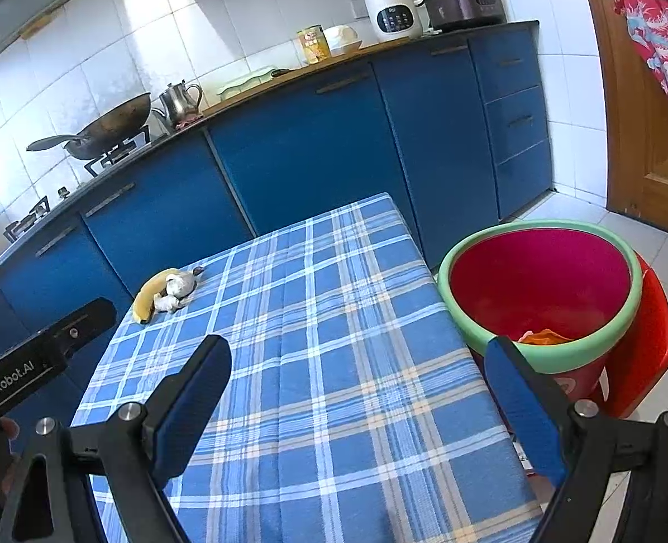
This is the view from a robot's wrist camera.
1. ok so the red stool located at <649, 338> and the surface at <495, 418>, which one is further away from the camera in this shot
The red stool located at <649, 338> is the farther one.
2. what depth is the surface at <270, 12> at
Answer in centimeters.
About 103.2 centimeters.
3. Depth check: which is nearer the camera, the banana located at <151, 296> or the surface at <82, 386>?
Going with the banana located at <151, 296>.
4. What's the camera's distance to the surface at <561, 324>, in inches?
Somewhere near 18.1 inches.
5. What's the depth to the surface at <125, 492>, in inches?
I'd say 2.0 inches.
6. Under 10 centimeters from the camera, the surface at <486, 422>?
No
